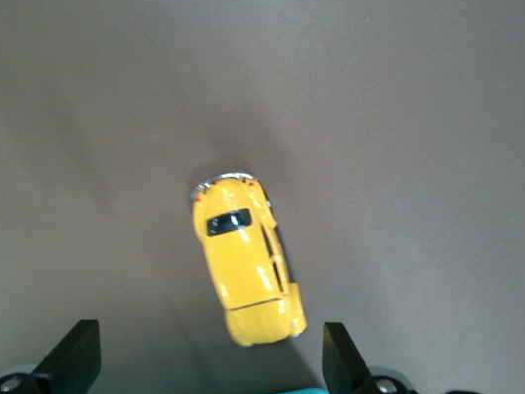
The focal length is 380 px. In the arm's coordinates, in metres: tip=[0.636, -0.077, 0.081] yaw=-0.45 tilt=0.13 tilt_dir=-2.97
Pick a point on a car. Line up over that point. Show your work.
Car: at (246, 262)
Where the gripper would land: (229, 282)
Gap right in the image ≈ 0.010 m
Gap up in the image ≈ 0.012 m
Image right, in the arm's axes = (cos(yaw), sin(yaw)) = (cos(-0.45), sin(-0.45)) = (0.900, -0.435)
Image up, in the arm's axes = (-sin(yaw), cos(yaw)) = (0.435, 0.900)
Move = gap right × image right + gap up × image up = 0.010 × (0.900, -0.435) + 0.012 × (0.435, 0.900) = (0.014, 0.006) m
Target = tip + move = (0.636, -0.077) + (0.014, 0.006) = (0.650, -0.071) m
Distance to move = √(0.014² + 0.006²) = 0.015 m
Lined up to begin with (within 0.02 m)? 0.015 < 0.02, so yes
